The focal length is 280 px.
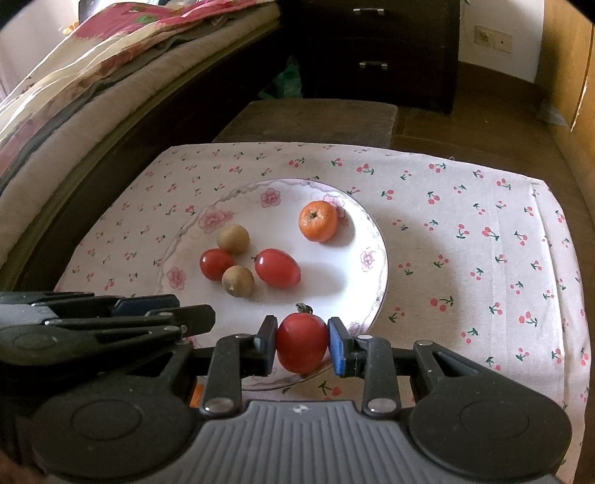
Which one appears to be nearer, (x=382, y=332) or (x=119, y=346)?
(x=119, y=346)

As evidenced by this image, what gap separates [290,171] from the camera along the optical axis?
0.313m

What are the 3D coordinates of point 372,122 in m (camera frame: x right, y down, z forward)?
(0.105, -0.200, 0.364)

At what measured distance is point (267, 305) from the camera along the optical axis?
0.708 ft

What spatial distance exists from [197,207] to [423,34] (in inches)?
32.75

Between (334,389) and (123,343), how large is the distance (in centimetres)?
14.3

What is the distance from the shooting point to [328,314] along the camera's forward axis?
200mm

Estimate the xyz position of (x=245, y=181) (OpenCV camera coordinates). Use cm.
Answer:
(-6.6, -9.1, 32.0)

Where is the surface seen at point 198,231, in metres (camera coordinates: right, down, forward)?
(-0.096, -0.025, 0.248)

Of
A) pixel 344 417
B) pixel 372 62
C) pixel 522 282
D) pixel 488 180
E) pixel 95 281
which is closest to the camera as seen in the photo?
pixel 344 417

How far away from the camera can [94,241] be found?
1.003 feet

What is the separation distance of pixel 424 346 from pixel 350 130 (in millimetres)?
347

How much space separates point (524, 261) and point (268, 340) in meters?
0.235

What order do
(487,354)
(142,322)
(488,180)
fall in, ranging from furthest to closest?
1. (488,180)
2. (487,354)
3. (142,322)

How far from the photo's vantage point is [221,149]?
36.6 cm

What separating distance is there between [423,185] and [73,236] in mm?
466

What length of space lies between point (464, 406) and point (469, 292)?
0.569 ft

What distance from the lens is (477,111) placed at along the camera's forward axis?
0.790 meters

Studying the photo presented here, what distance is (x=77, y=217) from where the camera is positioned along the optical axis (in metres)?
0.309

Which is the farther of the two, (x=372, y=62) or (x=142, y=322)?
(x=372, y=62)

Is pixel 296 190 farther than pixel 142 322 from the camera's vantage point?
Yes

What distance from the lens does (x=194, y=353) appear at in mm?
88

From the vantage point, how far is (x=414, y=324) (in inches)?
7.52
